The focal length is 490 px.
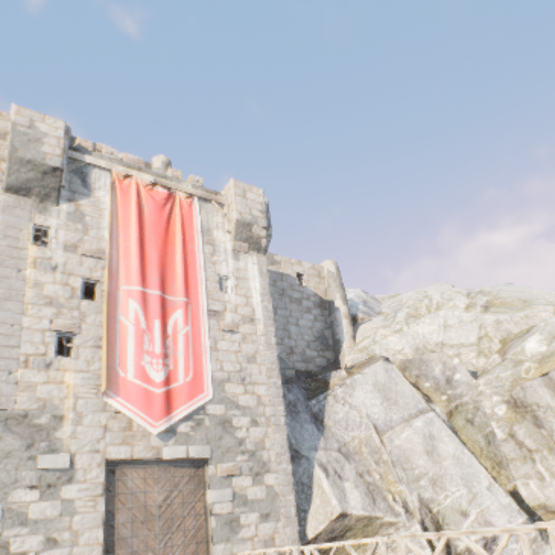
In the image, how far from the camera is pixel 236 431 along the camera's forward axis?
15302 millimetres

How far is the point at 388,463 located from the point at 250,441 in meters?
5.84

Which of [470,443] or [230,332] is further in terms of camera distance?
[470,443]

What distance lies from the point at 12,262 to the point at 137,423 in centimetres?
567

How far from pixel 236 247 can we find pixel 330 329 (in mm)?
7650

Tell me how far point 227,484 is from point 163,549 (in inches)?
100

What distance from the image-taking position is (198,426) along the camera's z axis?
14.7m

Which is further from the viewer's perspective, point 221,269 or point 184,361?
point 221,269

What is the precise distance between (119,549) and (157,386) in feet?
14.6

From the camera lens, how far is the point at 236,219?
19.0 metres

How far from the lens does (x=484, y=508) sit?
53.1ft

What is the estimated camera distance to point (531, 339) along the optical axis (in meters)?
21.2

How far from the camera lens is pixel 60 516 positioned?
38.1 ft

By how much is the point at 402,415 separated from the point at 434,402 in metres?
2.26

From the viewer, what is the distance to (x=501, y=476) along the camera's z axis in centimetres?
1774

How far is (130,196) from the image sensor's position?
17141 mm

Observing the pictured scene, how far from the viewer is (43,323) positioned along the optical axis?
1375cm

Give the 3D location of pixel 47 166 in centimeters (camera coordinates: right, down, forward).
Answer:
(-693, -324, 1569)

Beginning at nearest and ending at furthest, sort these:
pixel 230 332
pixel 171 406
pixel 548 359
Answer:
pixel 171 406 < pixel 230 332 < pixel 548 359

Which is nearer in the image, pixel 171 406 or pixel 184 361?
pixel 171 406

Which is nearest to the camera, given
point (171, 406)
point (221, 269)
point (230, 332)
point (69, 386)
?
point (69, 386)

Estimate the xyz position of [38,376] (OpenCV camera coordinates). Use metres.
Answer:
(-6.31, 2.69, 12.99)

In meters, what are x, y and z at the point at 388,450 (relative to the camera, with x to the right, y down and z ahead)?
(4.34, 6.81, 18.09)
